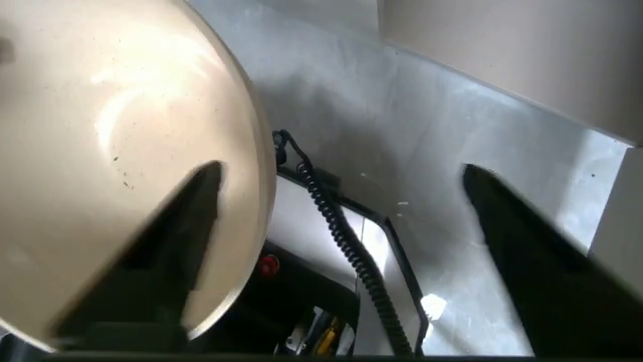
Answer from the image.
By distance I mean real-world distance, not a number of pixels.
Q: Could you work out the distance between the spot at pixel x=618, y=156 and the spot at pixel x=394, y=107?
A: 39.3 cm.
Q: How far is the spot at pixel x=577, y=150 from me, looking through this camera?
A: 57.5 cm.
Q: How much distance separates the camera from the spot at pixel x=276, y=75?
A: 66.5 cm.
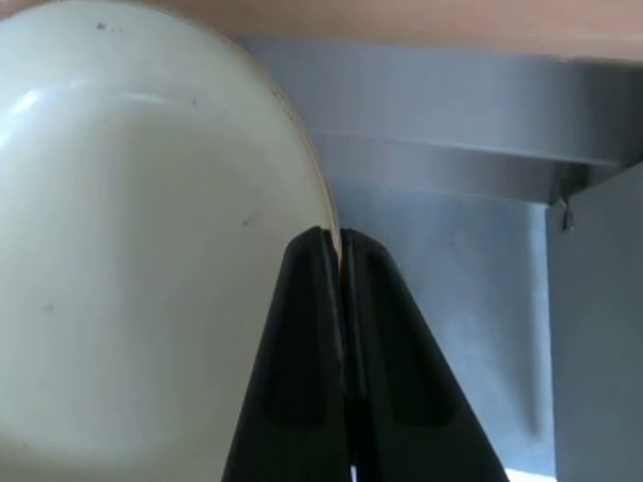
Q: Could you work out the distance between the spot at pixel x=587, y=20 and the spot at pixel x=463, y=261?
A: 77.8 cm.
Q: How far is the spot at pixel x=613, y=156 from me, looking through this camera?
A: 49.1 cm.
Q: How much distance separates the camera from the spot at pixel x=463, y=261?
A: 92.8 cm.
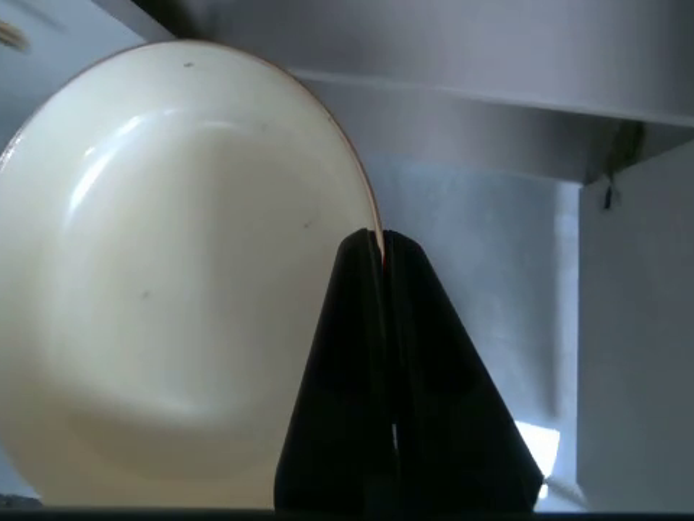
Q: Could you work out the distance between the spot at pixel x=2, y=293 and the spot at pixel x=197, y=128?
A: 9.1 cm.
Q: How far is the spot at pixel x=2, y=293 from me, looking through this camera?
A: 16.6 cm.
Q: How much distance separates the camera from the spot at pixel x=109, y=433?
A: 16.5 cm.
